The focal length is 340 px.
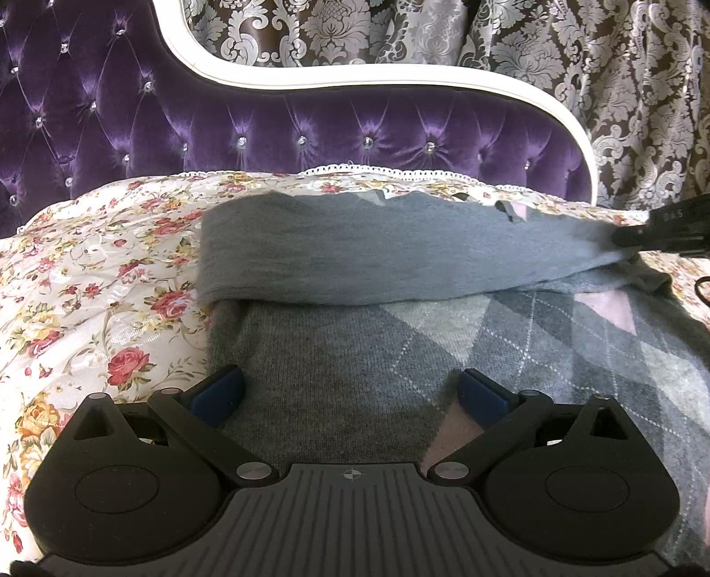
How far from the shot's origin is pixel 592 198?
551 mm

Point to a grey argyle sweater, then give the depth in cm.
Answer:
(355, 355), 14.6 cm

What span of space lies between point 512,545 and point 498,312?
156 mm

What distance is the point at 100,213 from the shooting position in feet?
1.007

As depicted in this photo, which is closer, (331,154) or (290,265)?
(290,265)

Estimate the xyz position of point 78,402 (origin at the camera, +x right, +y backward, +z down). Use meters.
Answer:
(-0.125, -0.107, 0.051)

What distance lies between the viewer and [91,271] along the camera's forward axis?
0.629 ft

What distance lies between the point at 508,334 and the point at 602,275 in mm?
152

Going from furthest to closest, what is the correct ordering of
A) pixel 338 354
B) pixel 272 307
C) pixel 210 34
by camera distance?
pixel 210 34 > pixel 272 307 > pixel 338 354

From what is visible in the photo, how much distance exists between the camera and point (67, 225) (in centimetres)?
27.8

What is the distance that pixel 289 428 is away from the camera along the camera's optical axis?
0.112 metres

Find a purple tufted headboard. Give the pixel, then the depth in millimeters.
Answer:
[310,130], 451 millimeters

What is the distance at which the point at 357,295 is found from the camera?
181 millimetres

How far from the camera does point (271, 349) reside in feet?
0.472

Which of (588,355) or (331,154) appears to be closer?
(588,355)

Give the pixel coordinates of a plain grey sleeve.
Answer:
[355, 251]

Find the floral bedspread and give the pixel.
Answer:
(86, 288)

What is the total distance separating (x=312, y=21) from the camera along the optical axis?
42.7cm

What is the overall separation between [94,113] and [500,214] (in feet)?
1.936

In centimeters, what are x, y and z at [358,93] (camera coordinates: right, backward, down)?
(0.6, -43.6, -28.8)

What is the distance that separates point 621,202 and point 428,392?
78.6 centimetres
